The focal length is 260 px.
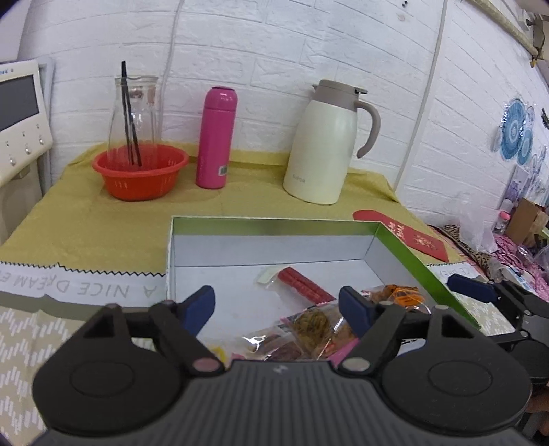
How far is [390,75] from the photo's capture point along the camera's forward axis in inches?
21.40

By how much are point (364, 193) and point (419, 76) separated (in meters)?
0.39

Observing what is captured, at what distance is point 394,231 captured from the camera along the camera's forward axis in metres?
0.51

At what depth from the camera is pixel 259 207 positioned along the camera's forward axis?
0.47m

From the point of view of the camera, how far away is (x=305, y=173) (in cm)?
52.2

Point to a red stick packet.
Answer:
[305,285]

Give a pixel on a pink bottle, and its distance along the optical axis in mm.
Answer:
(216, 137), 448 mm

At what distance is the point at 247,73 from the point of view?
1.544 ft

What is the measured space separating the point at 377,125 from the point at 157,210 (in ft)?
1.41

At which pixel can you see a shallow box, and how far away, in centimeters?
[275, 224], 29.3 centimeters

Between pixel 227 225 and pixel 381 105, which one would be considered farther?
pixel 381 105

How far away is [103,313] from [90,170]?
528 millimetres

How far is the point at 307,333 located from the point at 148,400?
0.553 feet

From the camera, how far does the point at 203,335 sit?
0.707 feet

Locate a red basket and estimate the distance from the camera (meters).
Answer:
[141,175], 0.345 meters

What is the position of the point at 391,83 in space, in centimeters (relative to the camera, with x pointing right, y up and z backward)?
(28.9, 38.5, -55.7)

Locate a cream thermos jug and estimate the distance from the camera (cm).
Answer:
(326, 144), 48.8 cm

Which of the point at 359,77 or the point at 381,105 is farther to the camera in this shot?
the point at 381,105

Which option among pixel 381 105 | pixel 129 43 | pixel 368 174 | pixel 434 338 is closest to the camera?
pixel 434 338

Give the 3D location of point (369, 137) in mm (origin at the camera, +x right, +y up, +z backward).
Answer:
(171, 179, -461)

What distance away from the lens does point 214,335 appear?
22.0 cm

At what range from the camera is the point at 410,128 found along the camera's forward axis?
64.7 cm
